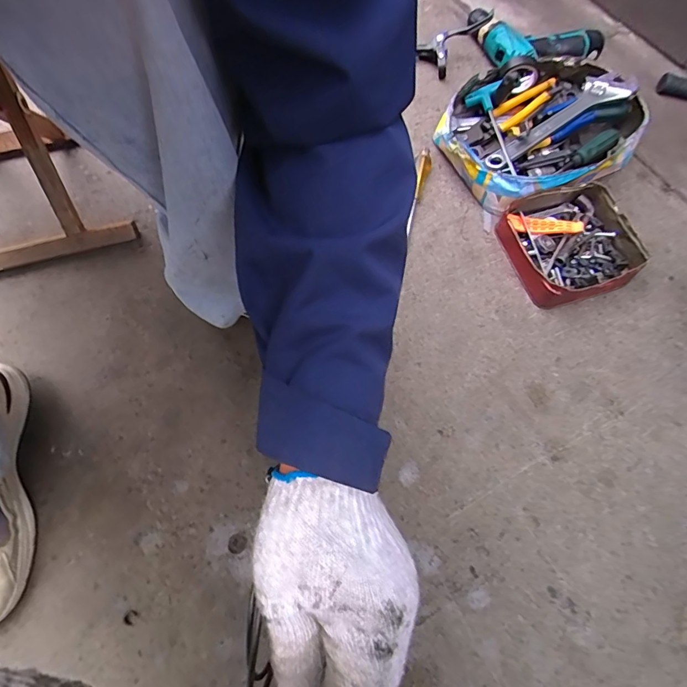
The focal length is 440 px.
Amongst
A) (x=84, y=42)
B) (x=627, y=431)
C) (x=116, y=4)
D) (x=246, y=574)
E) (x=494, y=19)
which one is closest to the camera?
(x=116, y=4)

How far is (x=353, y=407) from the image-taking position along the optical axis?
24.6cm

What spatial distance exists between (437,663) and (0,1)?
606 millimetres

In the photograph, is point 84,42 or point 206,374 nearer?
point 84,42

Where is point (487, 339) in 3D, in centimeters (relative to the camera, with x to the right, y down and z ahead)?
(19.5, -0.5, 59.4)

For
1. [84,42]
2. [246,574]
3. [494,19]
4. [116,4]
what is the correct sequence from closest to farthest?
1. [116,4]
2. [84,42]
3. [246,574]
4. [494,19]

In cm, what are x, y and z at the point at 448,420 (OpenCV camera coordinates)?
(13.3, 9.6, 55.0)

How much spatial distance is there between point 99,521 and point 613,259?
0.74m

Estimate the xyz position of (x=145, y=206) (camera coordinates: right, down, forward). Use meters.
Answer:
(-0.302, -0.209, 0.667)

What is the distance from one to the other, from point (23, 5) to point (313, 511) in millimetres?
286

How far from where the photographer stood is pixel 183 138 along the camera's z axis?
10.17 inches

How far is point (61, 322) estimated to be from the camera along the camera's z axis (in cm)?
59.1

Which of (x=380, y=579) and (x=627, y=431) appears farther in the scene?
(x=627, y=431)

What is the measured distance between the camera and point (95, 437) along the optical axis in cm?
53.3

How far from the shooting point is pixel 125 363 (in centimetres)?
56.5

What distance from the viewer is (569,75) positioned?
770 mm

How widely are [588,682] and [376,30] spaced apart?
595 millimetres

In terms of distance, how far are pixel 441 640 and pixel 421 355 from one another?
318 mm

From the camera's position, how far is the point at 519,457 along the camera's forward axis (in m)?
0.53

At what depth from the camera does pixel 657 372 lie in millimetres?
567

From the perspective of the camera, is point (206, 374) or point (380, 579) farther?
point (206, 374)

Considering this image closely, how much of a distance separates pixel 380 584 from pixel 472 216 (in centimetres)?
58.7

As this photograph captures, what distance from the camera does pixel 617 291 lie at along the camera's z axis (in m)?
0.61
